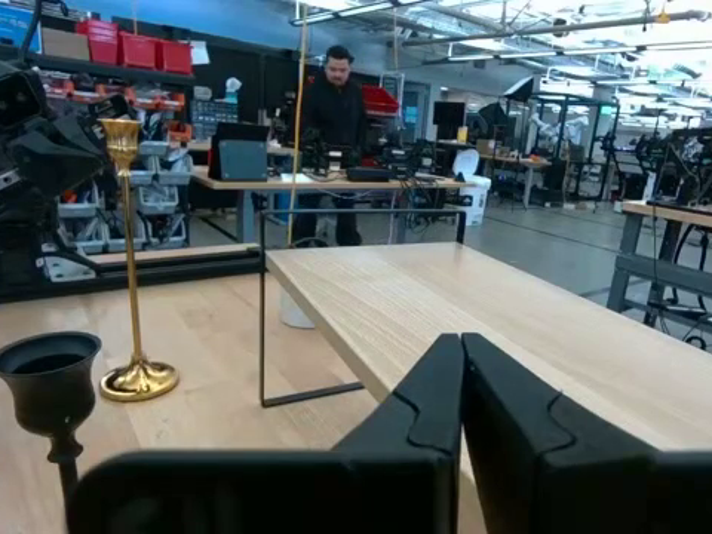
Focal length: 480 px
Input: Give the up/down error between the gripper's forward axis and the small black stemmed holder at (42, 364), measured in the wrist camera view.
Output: down 4 centimeters
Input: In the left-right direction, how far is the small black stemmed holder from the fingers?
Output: left 15 centimeters
